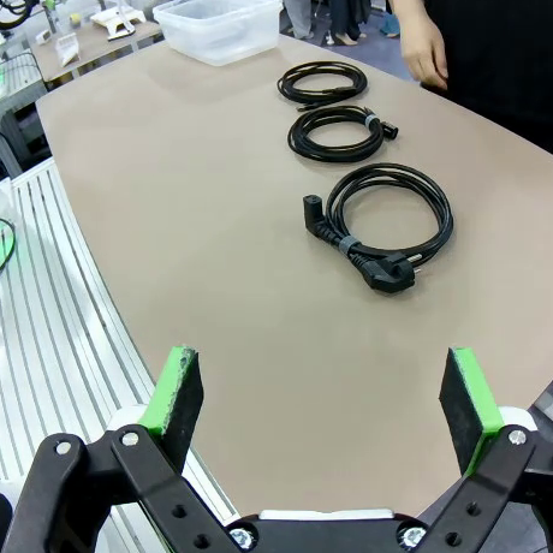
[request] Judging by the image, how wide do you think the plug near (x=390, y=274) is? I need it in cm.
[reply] 3.3 centimetres
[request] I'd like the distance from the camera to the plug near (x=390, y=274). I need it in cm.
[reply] 41.3 centimetres
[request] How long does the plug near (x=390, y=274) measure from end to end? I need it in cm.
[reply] 4.9 centimetres
